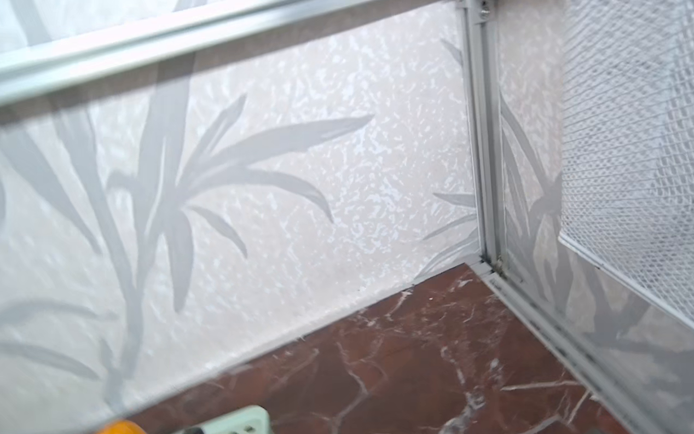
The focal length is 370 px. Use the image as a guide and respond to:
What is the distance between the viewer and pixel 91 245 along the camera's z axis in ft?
1.556

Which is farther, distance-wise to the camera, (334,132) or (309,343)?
(309,343)

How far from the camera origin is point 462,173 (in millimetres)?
560

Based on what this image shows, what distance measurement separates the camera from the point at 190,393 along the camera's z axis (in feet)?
1.744

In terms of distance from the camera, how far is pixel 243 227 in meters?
0.512

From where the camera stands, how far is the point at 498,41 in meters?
0.442

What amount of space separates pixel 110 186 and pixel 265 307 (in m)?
0.241

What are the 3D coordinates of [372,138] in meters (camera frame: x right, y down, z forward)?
(0.038, -0.099, 0.509)

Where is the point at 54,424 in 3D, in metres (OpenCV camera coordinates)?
(-0.395, 0.267, 0.544)

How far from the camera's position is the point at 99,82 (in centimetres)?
41.8

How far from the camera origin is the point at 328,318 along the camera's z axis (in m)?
0.570

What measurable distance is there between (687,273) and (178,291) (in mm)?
539

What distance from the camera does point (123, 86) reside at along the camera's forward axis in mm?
424

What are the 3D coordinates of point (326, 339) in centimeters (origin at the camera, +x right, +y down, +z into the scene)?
(-2.7, 16.6, 53.3)

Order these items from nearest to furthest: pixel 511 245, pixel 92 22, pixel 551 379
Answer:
pixel 551 379 → pixel 92 22 → pixel 511 245

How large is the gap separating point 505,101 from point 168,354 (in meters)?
0.567

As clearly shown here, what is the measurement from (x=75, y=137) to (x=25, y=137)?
4.1 centimetres

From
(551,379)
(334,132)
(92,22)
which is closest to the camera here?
(551,379)

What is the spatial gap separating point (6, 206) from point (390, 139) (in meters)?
0.437

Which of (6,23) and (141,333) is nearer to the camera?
(6,23)

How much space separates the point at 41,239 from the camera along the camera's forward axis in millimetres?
459

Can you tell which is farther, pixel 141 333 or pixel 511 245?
pixel 511 245

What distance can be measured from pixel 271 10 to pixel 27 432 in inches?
23.62
